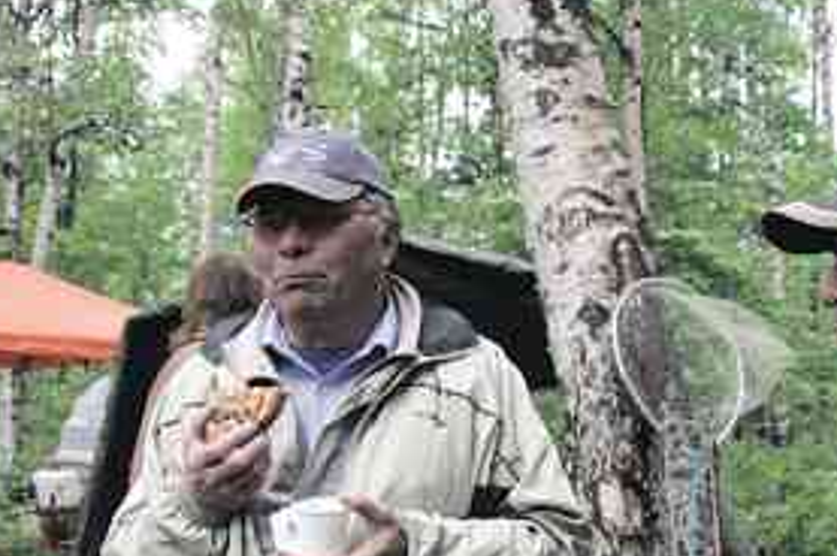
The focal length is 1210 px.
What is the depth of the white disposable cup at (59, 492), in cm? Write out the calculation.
Opposite edges: (32, 485), (87, 485)
Real span ≈ 34.9 cm
Apparent span = 87 - 32 = 55 px
Distance from the camera = focal length · real span / apparent span = 1210 · 34.9 / 55 = 767.8 cm
